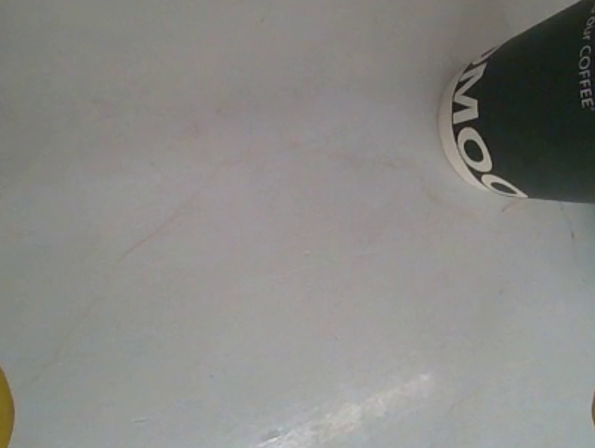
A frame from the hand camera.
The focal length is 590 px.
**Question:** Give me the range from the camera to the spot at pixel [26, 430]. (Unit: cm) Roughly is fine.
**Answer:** 20 centimetres

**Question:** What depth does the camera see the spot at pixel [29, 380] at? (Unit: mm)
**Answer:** 196 millimetres

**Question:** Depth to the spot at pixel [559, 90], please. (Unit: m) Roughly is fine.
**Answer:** 0.18 metres

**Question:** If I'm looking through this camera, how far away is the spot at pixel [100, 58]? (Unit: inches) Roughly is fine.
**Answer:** 8 inches

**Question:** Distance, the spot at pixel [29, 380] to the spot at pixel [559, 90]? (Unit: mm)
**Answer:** 194 millimetres

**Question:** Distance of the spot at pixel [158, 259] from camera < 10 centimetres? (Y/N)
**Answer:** N

